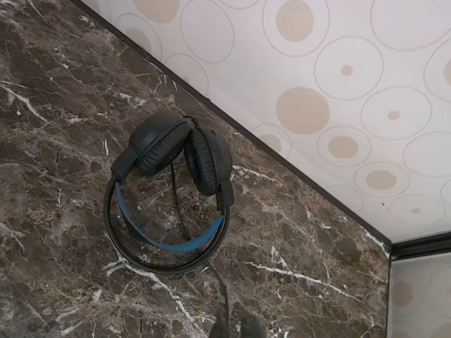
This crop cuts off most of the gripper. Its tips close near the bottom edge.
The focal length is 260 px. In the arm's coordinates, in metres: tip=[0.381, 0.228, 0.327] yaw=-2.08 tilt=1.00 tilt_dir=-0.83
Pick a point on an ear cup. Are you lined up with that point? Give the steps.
Ear cup: at (198, 154)
Where the gripper would land if lowered vertically: (128, 325)
Gap right in the image ≈ 0.052 m
Gap up in the image ≈ 0.207 m
Image right, in the arm's axes = (cos(yaw), sin(yaw)) = (cos(-2.08), sin(-2.08)) = (-0.487, -0.873)
Image up, in the arm's axes = (-sin(yaw), cos(yaw)) = (0.873, -0.487)
Move = gap right × image right + gap up × image up = 0.052 × (-0.487, -0.873) + 0.207 × (0.873, -0.487) = (0.155, -0.146) m
New position = tip + move = (0.381, 0.228) + (0.155, -0.146) = (0.536, 0.082) m
Length of the move = √(0.155² + (-0.146)²) = 0.213 m
Lined up (within 0.02 m)? 0.213 ≥ 0.02, so no
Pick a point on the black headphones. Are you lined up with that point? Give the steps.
Black headphones: at (167, 135)
Where the gripper would land if lowered vertically: (128, 325)
Gap right in the image ≈ 0.003 m
Gap up in the image ≈ 0.215 m
Image right, in the arm's axes = (cos(yaw), sin(yaw)) = (cos(-2.08), sin(-2.08)) = (-0.487, -0.873)
Image up, in the arm's axes = (-sin(yaw), cos(yaw)) = (0.873, -0.487)
Move = gap right × image right + gap up × image up = 0.003 × (-0.487, -0.873) + 0.215 × (0.873, -0.487) = (0.186, -0.107) m
New position = tip + move = (0.381, 0.228) + (0.186, -0.107) = (0.567, 0.121) m
Length of the move = √(0.186² + (-0.107)²) = 0.215 m
Lined up (within 0.02 m)? 0.215 ≥ 0.02, so no
